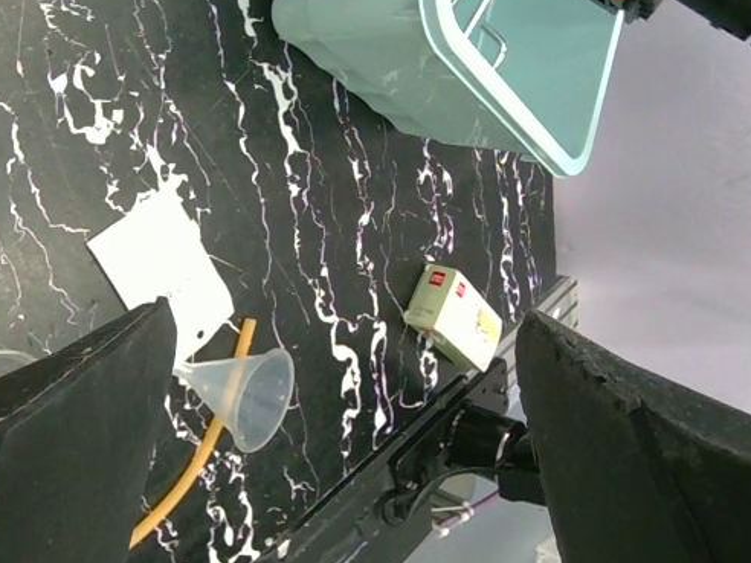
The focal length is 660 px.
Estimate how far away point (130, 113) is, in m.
0.349
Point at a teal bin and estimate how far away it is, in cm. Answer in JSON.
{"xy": [444, 26], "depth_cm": 30.5}
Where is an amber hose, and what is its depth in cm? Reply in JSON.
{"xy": [161, 510], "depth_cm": 39.2}
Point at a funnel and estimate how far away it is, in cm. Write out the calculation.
Location: (241, 385)
Edges: (213, 411), (284, 351)
Apparent size = sqrt((284 - 213)^2 + (411 - 351)^2) = 93 px
True size ≈ 5.4 cm
Distance from the camera = focal length * true size / apparent size = 660 * 5.4 / 93 = 38.3 cm
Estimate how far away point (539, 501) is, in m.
0.577
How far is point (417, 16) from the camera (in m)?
0.313
